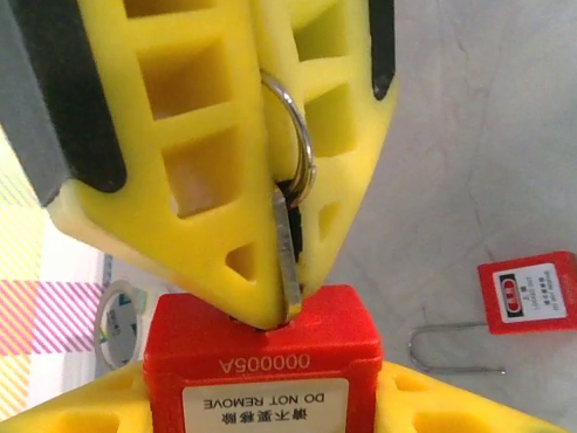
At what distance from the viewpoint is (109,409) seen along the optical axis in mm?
70

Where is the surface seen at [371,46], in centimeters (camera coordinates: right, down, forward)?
(1.2, -2.4, 6.6)

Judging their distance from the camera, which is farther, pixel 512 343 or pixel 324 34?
pixel 512 343

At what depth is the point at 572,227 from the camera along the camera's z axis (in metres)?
0.252

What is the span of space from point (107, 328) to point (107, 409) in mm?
461

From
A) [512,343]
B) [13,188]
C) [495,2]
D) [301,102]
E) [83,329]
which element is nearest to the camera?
[301,102]

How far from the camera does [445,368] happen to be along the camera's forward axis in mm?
286

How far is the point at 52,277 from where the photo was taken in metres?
0.557

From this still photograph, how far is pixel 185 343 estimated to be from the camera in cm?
7.1

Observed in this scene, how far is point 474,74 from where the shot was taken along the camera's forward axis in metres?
0.301

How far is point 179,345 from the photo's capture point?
0.070 m

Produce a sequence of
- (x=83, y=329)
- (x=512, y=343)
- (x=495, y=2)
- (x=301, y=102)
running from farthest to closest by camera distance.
(x=83, y=329), (x=495, y=2), (x=512, y=343), (x=301, y=102)

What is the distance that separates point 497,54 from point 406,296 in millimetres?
164

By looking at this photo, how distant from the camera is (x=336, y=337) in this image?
0.073 meters

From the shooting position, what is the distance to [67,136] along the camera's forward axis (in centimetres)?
4.2

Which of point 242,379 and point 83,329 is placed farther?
point 83,329

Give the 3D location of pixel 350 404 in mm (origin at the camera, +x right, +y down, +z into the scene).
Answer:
(10, 30, 75)

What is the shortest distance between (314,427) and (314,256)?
0.095 feet

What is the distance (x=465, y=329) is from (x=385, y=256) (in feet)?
0.231

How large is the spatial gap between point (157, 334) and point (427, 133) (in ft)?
0.918

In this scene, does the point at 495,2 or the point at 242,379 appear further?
the point at 495,2

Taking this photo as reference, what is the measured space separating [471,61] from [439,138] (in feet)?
0.174

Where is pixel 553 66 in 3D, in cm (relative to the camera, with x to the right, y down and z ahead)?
(15.2, -8.7, 27.0)
